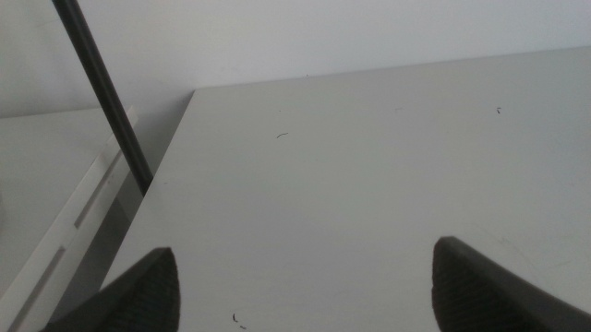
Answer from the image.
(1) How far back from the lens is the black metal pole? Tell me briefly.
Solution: Looks like 45.4 cm.
